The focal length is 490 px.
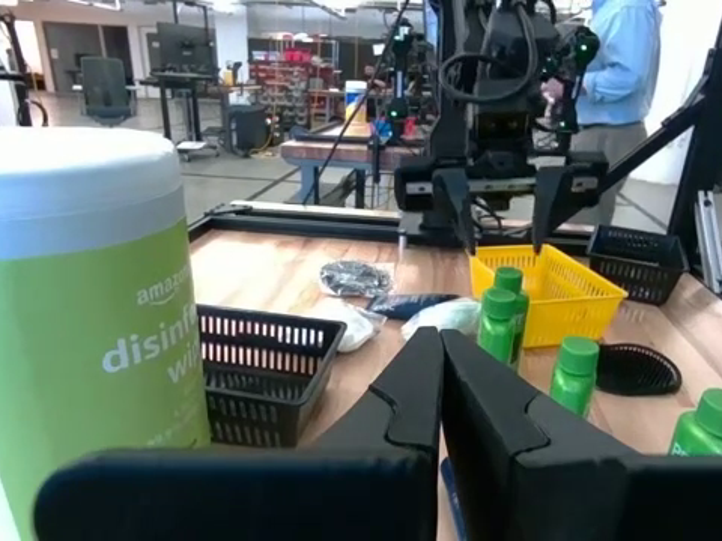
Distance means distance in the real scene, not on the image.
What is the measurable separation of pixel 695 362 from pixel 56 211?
1.814 feet

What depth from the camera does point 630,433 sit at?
37.4cm

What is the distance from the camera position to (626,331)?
0.536 m

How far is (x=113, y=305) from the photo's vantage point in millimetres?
203

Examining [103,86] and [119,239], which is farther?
[103,86]

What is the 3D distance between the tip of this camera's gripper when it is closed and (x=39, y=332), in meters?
0.162

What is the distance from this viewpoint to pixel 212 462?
0.035 metres

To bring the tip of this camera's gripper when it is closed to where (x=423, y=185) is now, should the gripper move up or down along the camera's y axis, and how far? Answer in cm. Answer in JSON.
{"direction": "up", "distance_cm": 9.9}

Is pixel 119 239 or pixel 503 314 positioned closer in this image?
pixel 119 239

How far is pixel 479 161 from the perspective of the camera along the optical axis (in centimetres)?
43.9

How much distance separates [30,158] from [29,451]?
0.115 m

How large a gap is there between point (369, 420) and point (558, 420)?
26mm

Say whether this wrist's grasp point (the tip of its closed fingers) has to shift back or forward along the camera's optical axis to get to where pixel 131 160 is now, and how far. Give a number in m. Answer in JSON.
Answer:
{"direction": "forward", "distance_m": 0.097}

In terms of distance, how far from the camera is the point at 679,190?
73.0 cm

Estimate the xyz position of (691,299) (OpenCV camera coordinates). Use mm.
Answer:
(446, 40, 622)

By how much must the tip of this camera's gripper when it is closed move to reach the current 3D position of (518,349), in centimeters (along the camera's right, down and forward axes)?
(11.8, 4.8, 30.3)

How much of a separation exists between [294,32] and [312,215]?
372.1 cm

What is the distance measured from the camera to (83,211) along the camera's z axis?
0.193 meters

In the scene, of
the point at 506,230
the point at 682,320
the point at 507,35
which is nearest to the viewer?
the point at 507,35

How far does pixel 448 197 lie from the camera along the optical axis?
1.431 ft

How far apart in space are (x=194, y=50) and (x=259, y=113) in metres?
0.714

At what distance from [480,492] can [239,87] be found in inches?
180.39

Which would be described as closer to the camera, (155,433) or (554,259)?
(155,433)

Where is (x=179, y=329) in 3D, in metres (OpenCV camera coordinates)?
(-0.084, 0.028, 0.235)

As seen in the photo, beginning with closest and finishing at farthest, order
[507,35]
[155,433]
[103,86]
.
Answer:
1. [155,433]
2. [507,35]
3. [103,86]

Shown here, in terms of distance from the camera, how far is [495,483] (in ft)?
0.213

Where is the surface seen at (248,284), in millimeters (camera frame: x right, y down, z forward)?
(-143, 19, 642)
